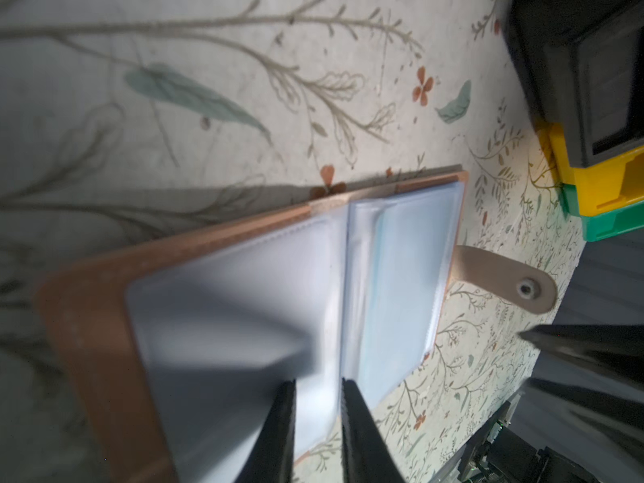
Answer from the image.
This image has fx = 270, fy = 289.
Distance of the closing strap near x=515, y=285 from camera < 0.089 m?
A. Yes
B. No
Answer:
B
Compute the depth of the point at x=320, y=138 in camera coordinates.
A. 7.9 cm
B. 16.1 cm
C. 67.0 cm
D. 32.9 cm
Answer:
A
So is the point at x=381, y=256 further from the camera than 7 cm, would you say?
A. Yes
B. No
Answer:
A
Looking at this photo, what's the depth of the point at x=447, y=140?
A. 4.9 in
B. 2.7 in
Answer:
A
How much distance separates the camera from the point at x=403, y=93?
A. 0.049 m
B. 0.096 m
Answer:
B
